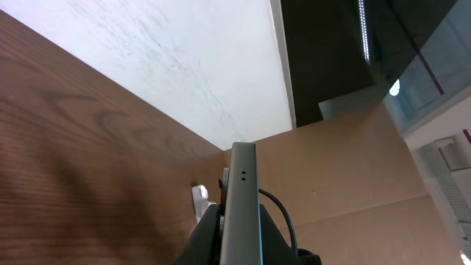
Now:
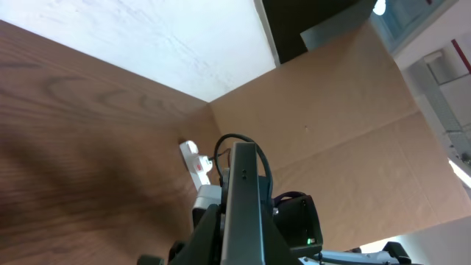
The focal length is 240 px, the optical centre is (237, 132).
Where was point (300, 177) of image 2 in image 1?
[302, 241]
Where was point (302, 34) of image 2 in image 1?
[320, 103]
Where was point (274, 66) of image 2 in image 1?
[290, 128]
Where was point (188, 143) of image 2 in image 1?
[200, 187]
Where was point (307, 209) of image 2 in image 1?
moved
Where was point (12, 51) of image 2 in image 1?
[84, 86]
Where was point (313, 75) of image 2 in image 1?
[326, 142]
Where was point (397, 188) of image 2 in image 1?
out of view
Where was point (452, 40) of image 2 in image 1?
[464, 130]
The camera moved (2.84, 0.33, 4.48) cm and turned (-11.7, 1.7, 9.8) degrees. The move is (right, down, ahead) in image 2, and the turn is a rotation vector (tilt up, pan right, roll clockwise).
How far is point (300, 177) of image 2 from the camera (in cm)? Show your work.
Match in image 1: (302, 241)
Lens distortion: small
With the camera's turn undone = (302, 241) rotated by (11.7, -1.7, -9.8) degrees = (303, 175)
Parallax in x = 303 − 300 = 3 px, too small to triangulate
Depth ≈ 100.4 cm
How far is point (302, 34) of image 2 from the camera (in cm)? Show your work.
Match in image 1: (320, 103)
Lens distortion: small
With the camera's turn undone = (320, 103) rotated by (11.7, -1.7, -9.8) degrees = (306, 38)
Parallax in x = 306 − 302 = 4 px, too small to triangulate
Depth ≈ 99.3 cm
